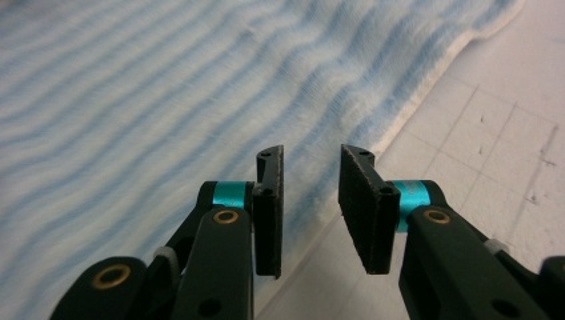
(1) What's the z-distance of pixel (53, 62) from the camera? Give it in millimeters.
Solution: 172
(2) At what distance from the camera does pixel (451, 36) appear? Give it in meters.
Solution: 0.172
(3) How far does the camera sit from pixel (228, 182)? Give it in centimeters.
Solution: 8.6
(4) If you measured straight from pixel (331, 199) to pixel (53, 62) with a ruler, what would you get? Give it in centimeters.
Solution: 18.1
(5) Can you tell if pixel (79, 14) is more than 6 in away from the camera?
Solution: Yes
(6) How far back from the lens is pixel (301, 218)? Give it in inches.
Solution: 4.8
